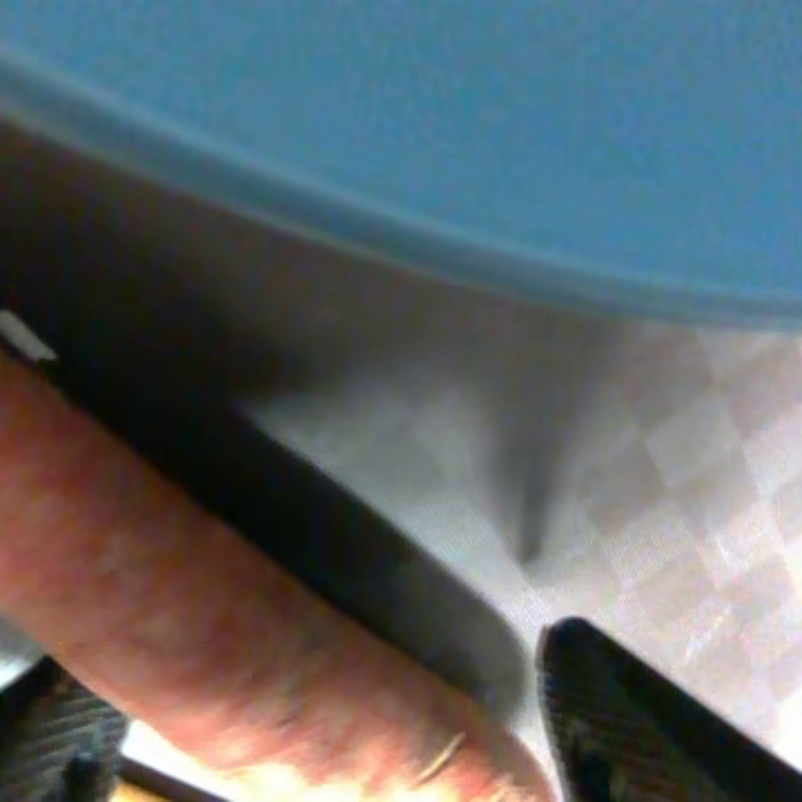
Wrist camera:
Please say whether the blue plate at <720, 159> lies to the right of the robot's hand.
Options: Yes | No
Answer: Yes
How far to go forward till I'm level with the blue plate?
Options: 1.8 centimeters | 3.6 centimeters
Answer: 1.8 centimeters
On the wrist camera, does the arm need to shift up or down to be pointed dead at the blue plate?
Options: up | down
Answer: up
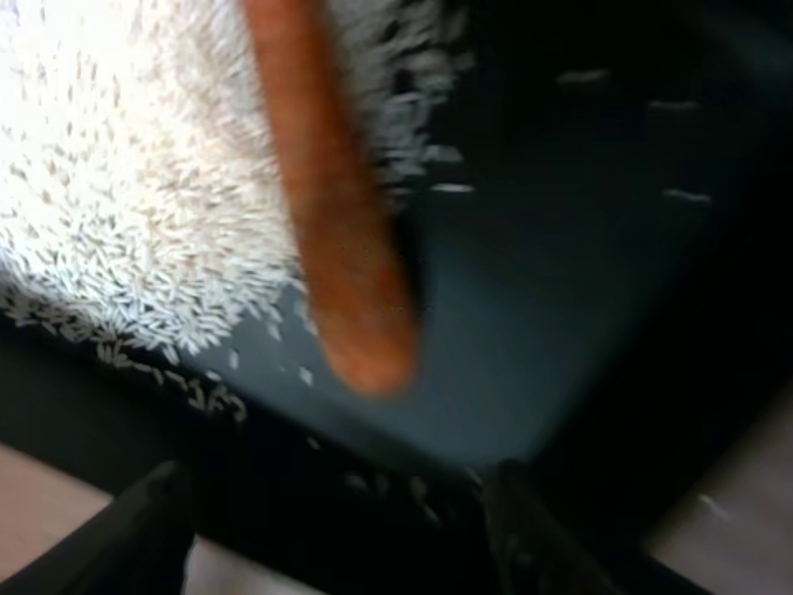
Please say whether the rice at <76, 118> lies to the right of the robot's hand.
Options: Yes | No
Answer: No
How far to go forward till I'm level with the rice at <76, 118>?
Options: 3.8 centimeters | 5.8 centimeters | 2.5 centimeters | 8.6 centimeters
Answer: 8.6 centimeters
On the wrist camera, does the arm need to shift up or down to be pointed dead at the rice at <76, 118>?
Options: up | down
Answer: up
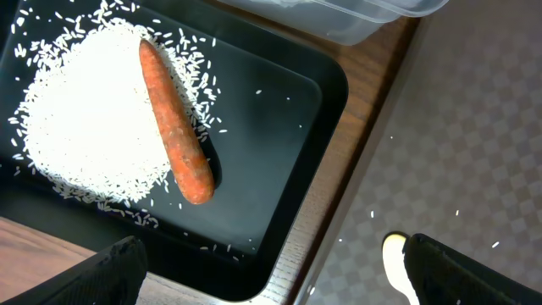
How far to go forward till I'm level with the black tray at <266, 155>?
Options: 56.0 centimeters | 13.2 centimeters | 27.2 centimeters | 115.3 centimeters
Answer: 13.2 centimeters
